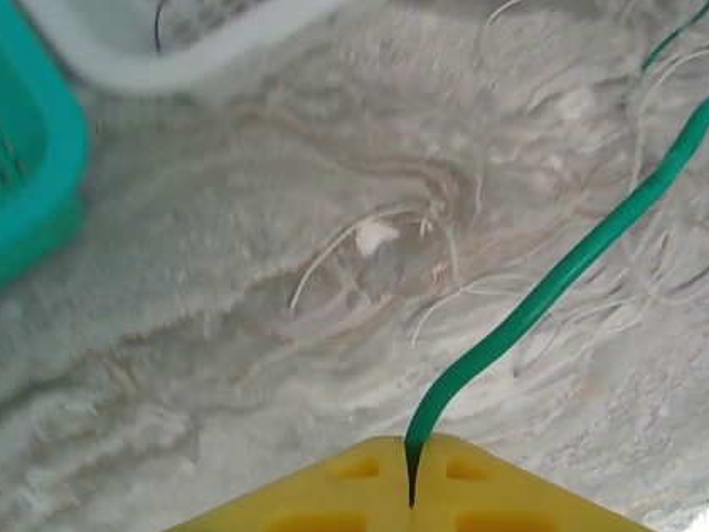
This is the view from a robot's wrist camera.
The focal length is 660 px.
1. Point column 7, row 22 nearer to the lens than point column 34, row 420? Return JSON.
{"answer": true}
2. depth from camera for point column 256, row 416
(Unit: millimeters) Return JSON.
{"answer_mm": 316}
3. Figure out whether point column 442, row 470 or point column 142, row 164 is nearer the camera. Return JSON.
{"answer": "point column 442, row 470"}
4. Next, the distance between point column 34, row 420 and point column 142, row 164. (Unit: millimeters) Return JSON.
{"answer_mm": 132}
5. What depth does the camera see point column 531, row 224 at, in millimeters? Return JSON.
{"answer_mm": 333}
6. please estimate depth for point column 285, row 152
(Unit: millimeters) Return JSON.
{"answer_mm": 344}
